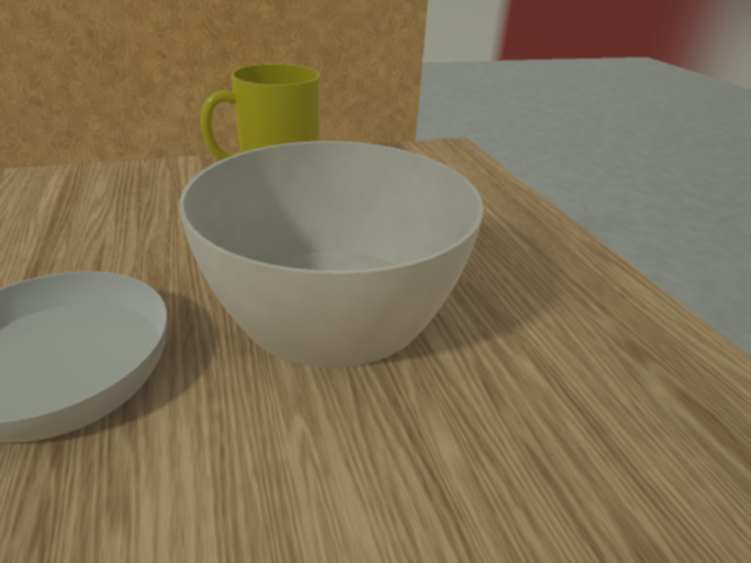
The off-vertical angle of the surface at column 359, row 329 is 17°.
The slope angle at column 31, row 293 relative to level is 74°.
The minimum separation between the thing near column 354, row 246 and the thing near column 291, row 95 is 103 mm.
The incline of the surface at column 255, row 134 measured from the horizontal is 88°.
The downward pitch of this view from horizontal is 34°.
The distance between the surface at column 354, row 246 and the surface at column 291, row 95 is 163 mm.
